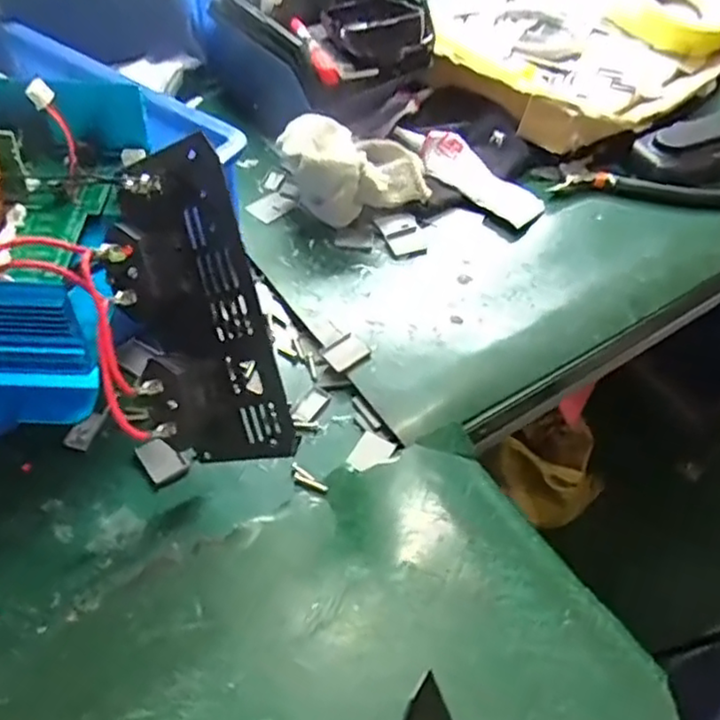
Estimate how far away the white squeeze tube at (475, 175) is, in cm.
47.2
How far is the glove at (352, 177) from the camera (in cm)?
43.8
